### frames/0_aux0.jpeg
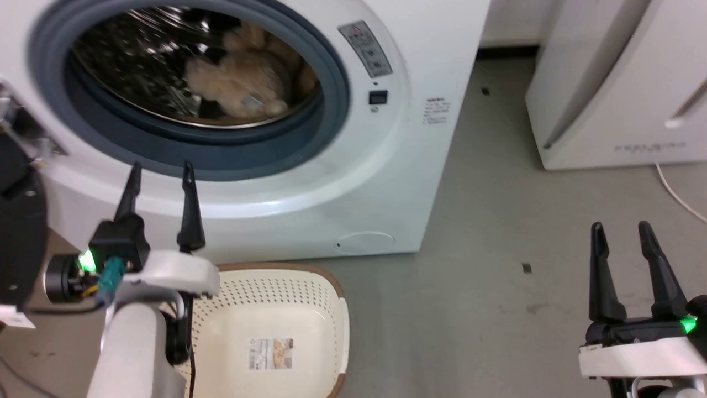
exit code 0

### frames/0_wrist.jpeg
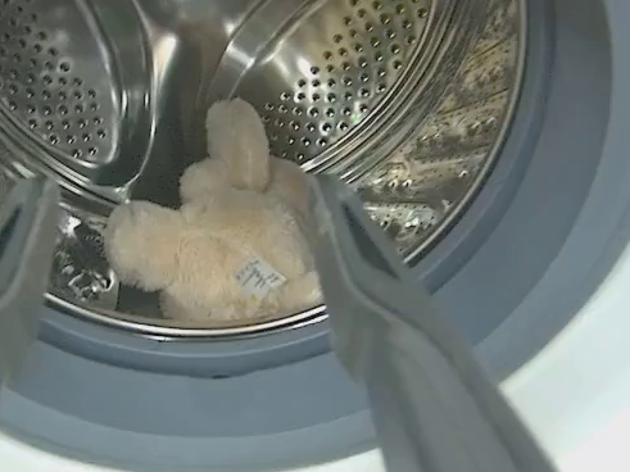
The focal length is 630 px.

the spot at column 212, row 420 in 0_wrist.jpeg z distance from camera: 0.324 meters
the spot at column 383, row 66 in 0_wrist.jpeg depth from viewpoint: 0.635 meters
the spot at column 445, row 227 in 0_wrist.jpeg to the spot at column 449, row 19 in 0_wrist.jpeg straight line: 0.333 meters
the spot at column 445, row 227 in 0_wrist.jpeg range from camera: 0.351 meters
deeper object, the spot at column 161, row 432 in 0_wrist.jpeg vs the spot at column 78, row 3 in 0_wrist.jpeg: the spot at column 78, row 3 in 0_wrist.jpeg
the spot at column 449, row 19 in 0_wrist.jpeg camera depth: 0.610 meters
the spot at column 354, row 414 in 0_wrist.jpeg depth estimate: 0.314 meters
